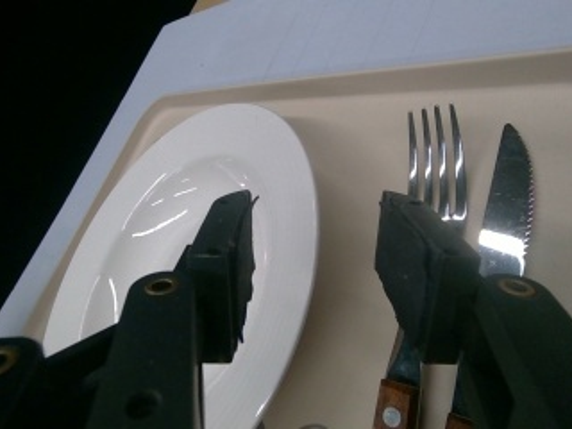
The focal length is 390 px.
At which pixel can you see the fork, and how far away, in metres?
(435,156), 0.165 metres

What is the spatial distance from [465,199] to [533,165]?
0.025m

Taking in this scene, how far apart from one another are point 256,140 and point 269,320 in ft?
0.311

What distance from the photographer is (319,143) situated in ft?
0.705

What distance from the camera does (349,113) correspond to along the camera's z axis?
0.685ft

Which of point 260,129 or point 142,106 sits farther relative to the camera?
point 142,106

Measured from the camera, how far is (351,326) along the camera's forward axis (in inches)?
6.18

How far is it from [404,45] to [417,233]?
0.550 ft

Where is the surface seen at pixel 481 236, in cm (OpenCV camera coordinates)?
(6.9, 0.8, 13.7)

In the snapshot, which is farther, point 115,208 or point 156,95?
point 156,95

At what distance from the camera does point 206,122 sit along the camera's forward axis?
0.233 m

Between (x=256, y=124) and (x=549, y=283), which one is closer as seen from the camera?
(x=549, y=283)

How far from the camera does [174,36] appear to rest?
46.6 cm

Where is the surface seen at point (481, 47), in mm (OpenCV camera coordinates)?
(90, -77, 178)

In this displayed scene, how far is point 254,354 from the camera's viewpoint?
0.139 meters

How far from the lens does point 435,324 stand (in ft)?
0.230

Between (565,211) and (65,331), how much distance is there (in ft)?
0.864

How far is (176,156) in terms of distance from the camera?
9.82 inches
